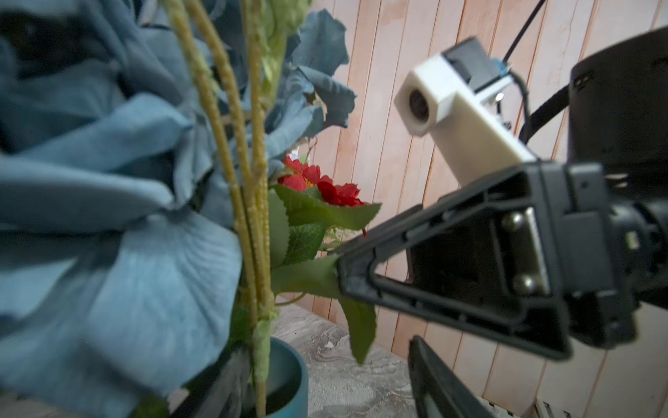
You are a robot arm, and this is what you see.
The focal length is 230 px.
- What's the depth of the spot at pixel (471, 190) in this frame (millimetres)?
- 92 millimetres
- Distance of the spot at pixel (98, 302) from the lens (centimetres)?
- 5.3 centimetres
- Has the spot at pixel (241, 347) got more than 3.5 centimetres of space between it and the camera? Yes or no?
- yes
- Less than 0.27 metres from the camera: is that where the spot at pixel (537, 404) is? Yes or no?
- no
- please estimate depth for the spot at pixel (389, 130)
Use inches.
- 22.8 inches
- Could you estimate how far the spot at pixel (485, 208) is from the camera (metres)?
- 0.091 metres
